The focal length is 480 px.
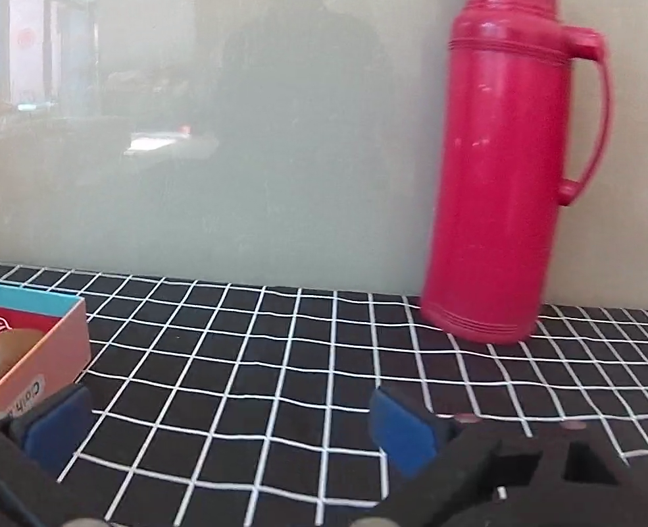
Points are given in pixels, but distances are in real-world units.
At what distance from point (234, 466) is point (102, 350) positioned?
0.569ft

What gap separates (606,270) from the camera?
553 millimetres

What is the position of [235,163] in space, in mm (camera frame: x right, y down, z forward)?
(-96, -111, 528)

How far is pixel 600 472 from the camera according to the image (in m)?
0.074

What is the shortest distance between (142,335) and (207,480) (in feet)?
0.608

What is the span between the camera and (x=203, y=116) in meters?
0.512

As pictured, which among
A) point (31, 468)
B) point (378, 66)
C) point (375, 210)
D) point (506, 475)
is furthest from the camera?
point (375, 210)

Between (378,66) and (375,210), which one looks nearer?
(378,66)

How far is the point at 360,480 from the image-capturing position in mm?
277

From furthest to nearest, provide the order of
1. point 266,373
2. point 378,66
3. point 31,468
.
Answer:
point 378,66 > point 266,373 > point 31,468

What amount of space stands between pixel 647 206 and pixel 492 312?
11.63 inches

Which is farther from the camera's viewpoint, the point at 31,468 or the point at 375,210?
the point at 375,210

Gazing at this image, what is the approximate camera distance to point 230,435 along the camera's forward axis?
304 millimetres

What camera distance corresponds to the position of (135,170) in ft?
1.743

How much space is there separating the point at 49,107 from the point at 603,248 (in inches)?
27.70

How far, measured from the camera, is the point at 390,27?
18.80 inches

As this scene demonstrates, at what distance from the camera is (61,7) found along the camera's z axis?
0.464 meters

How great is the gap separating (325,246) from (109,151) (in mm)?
276

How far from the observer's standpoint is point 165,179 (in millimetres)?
535

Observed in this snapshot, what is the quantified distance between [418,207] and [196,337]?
0.281m

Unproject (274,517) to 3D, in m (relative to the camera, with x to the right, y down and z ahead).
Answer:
(-0.023, 0.139, 0.242)

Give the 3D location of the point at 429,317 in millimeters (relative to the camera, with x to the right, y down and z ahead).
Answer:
(108, 53, 486)

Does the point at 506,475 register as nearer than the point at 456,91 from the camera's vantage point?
Yes
